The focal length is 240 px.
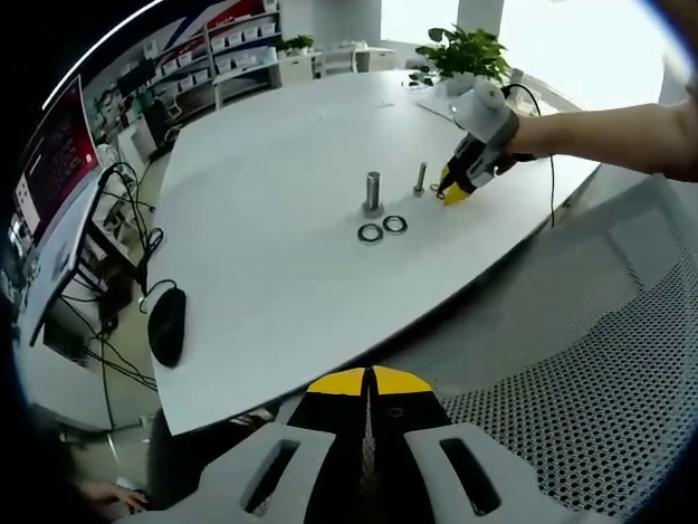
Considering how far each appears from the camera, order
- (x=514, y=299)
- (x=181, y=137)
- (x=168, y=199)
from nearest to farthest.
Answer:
1. (x=514, y=299)
2. (x=168, y=199)
3. (x=181, y=137)

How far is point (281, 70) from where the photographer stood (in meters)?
2.150

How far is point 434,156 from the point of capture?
43.7cm

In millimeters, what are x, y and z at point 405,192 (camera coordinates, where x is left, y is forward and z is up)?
(-94, 373, 115)

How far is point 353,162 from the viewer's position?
1.405ft

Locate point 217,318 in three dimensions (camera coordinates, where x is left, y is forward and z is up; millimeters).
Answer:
(172, 265, -73)

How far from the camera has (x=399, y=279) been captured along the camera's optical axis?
28.3cm

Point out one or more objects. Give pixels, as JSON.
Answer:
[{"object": "mesh chair", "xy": [618, 361]}]

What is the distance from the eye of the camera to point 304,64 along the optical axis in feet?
7.089

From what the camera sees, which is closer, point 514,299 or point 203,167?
point 514,299

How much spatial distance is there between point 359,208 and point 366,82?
87.8 cm

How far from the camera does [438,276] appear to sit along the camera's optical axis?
11.11 inches

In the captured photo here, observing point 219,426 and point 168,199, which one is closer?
point 219,426

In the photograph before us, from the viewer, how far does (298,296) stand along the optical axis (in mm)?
278

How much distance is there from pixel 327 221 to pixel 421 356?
0.737 feet

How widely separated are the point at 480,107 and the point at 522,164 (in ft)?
1.214

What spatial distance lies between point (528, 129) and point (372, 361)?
0.352 meters

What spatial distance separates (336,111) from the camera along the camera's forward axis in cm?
60.5
